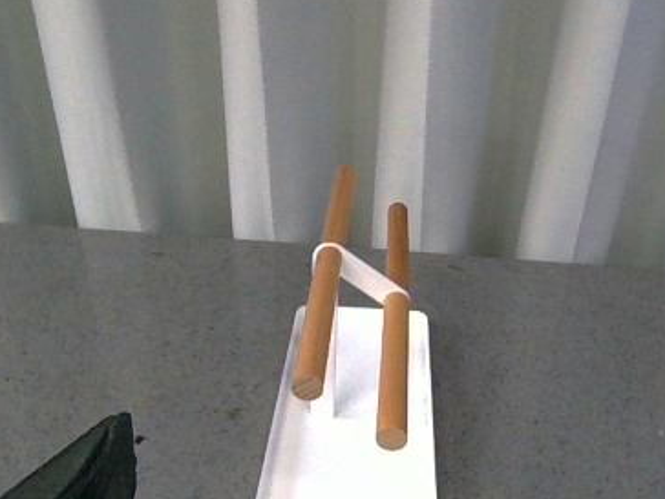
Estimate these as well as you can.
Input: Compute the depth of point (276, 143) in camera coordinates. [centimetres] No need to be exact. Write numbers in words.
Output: Sixty-six centimetres
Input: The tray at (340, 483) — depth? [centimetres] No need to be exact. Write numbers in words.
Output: Forty-five centimetres
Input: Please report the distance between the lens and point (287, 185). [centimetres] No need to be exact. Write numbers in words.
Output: Sixty-nine centimetres
